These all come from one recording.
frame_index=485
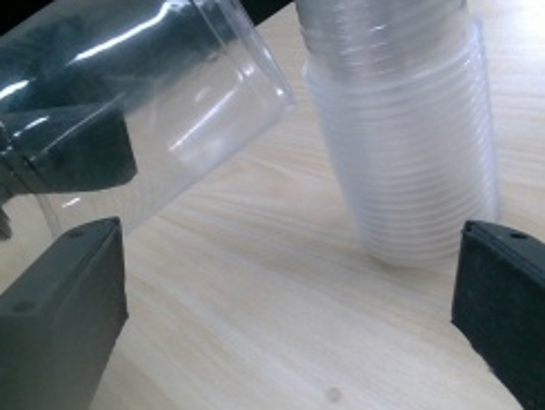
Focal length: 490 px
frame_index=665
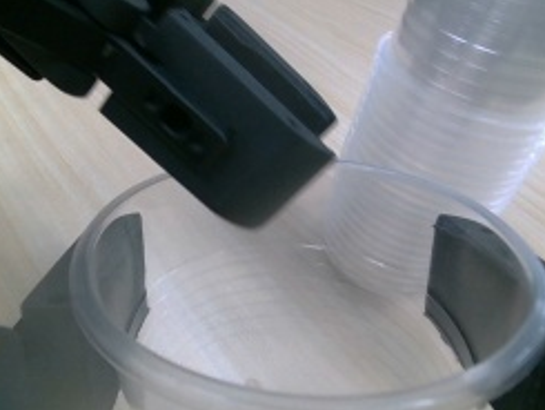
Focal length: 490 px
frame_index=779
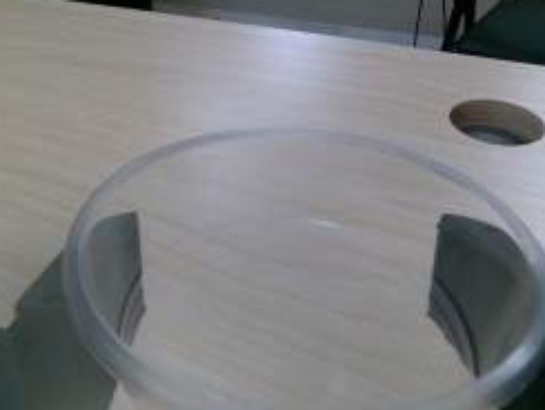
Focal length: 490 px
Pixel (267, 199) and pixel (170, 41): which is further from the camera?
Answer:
pixel (170, 41)
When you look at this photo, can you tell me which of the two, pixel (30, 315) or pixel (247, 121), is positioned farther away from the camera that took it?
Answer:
pixel (247, 121)
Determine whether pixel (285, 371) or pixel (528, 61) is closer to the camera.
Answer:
pixel (285, 371)
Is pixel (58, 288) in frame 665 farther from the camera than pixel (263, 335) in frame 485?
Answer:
no
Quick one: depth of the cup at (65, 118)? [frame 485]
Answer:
~129 mm
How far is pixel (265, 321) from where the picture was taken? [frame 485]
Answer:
~230 mm
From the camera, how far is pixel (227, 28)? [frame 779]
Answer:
~397 mm
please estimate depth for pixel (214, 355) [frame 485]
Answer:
~223 mm
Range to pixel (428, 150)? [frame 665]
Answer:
~169 mm
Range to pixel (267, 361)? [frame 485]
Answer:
~211 mm
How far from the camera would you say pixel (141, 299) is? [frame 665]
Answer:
~126 mm
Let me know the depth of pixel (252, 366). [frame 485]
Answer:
~212 mm
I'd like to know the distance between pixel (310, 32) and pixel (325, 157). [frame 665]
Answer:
~370 mm
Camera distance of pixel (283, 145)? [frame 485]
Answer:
~357 mm
